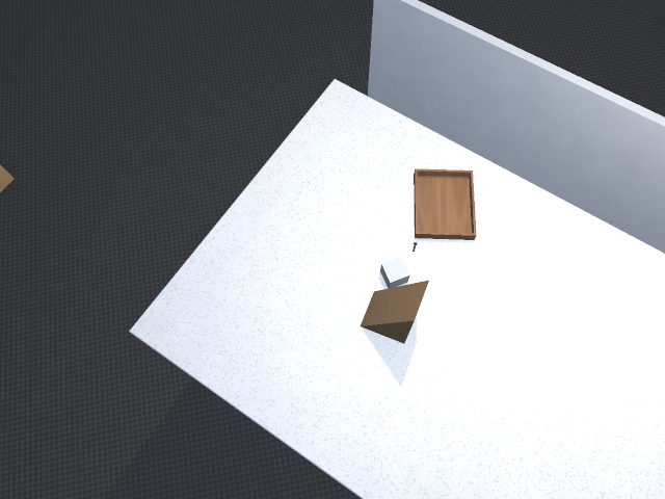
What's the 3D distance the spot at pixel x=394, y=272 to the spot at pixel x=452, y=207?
roughly 0.204m
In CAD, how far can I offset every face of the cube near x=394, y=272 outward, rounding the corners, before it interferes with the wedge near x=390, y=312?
roughly 0.014m
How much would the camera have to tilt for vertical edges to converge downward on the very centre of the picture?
roughly 23°
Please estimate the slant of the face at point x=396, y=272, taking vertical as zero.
roughly 89°
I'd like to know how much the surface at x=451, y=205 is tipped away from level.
roughly 0°
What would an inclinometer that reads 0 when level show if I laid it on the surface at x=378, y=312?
roughly 61°
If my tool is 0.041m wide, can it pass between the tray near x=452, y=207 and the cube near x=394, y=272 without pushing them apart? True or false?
true
